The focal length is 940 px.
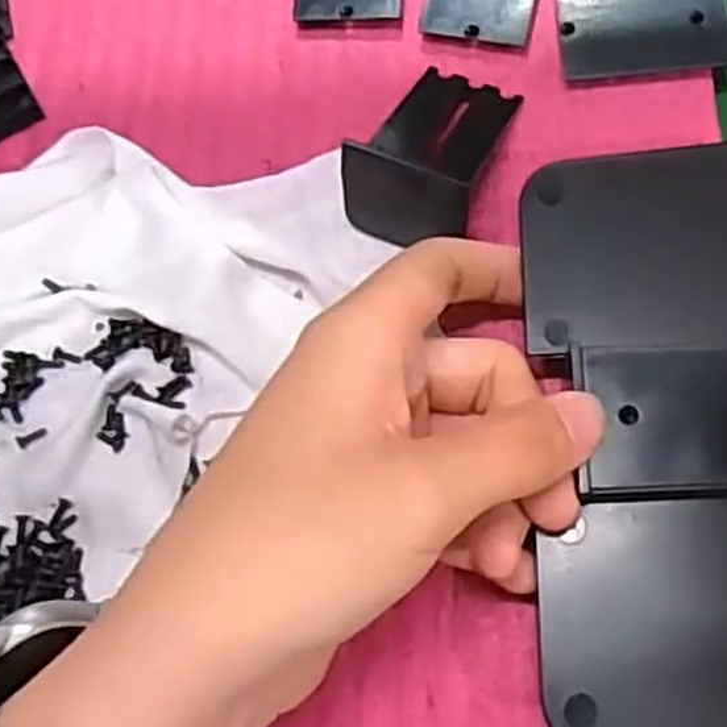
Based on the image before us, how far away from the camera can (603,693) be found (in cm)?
22.6

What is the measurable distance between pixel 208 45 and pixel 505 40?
101 millimetres

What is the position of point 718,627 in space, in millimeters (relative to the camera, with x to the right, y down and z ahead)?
(88, 65, 226)

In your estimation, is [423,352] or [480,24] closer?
[423,352]

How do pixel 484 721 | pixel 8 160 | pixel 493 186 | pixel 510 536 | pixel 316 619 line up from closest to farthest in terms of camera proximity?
1. pixel 316 619
2. pixel 510 536
3. pixel 484 721
4. pixel 493 186
5. pixel 8 160

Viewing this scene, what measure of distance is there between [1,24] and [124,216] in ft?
0.309

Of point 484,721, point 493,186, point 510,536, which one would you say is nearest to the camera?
point 510,536

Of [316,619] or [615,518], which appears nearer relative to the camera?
[316,619]

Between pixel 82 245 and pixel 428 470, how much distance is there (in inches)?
6.05

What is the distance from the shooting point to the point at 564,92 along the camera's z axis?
0.290m

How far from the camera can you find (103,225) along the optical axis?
29.8cm

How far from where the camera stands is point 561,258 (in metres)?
0.258

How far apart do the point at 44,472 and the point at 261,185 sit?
0.342 ft

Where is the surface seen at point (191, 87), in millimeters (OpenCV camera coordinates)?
(-55, -93, 320)

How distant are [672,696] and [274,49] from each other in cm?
23.2

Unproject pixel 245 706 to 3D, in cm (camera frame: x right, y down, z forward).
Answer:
(-2.2, 7.0, 20.8)

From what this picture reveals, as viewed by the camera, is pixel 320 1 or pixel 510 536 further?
pixel 320 1

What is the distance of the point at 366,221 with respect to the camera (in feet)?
0.945

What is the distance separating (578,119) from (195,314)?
132mm

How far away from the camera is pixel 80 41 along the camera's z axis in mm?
328

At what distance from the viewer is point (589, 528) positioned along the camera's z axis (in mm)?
236

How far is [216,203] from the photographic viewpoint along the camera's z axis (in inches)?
11.70

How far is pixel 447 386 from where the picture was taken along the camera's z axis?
0.801ft
